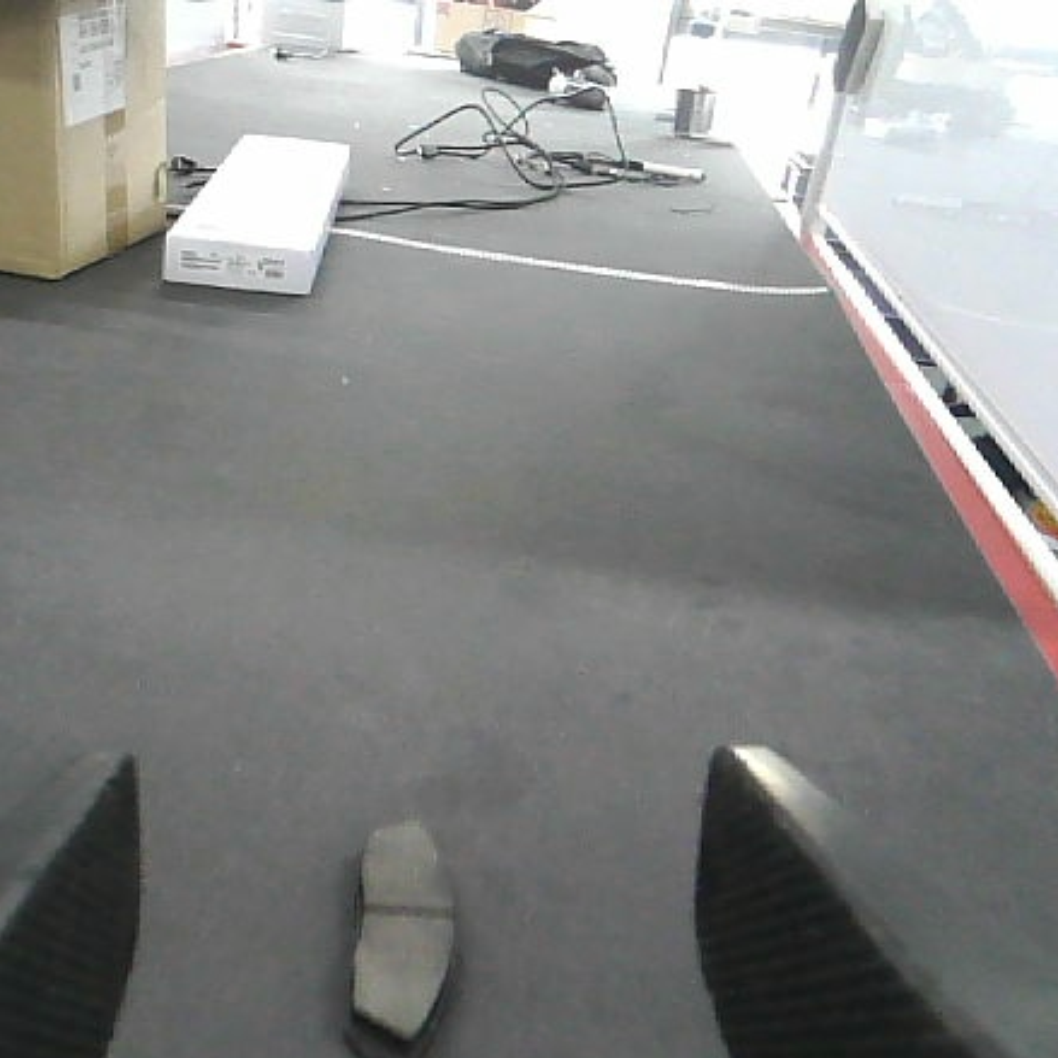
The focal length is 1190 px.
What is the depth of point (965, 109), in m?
1.151
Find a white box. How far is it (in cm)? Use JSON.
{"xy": [254, 230], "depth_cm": 115.8}
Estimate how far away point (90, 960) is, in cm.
10.4
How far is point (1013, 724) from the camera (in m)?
0.599
